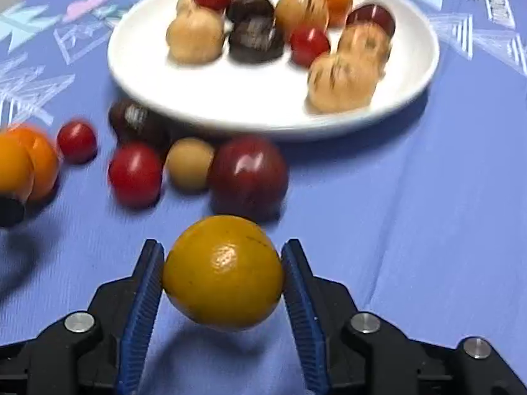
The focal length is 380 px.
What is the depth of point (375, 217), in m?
0.187
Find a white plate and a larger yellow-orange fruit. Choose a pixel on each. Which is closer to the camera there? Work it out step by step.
White plate: pixel (220, 96), depth ≈ 26.1 cm
Larger yellow-orange fruit: pixel (224, 276), depth ≈ 10.2 cm
Compare the depths: 10.2 < 26.1
Answer: larger yellow-orange fruit
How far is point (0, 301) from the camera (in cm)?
16.8
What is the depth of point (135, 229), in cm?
19.8
